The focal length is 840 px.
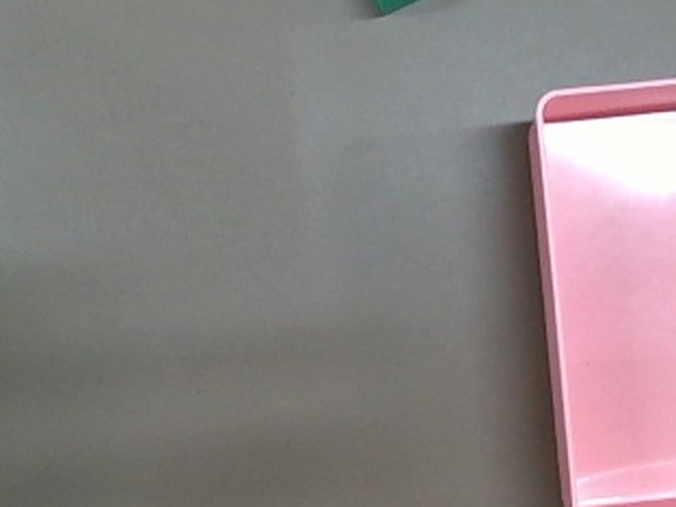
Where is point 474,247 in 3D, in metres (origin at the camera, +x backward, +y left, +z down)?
(-0.628, -0.104, -0.005)

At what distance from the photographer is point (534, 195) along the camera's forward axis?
0.624 meters

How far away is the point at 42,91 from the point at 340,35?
0.225m

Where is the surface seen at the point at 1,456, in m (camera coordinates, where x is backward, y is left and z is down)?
(-0.667, 0.259, 0.157)

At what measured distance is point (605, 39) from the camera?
0.610 m

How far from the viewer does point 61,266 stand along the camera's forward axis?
653 mm

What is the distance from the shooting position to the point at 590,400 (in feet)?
2.066

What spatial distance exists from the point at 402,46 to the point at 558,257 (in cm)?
19.7

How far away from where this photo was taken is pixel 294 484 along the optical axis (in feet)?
2.136

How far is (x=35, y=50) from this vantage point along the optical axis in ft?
2.114

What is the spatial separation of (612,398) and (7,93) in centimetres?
51.1

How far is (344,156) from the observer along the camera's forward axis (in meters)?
0.632

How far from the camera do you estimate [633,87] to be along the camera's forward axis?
520 mm

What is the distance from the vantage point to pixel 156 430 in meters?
0.656

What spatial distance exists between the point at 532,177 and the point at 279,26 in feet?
0.718

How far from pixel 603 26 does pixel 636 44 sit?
0.090 feet

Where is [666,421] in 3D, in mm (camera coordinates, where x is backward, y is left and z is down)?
(-626, -256, 131)

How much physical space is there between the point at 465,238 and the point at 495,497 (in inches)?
8.04
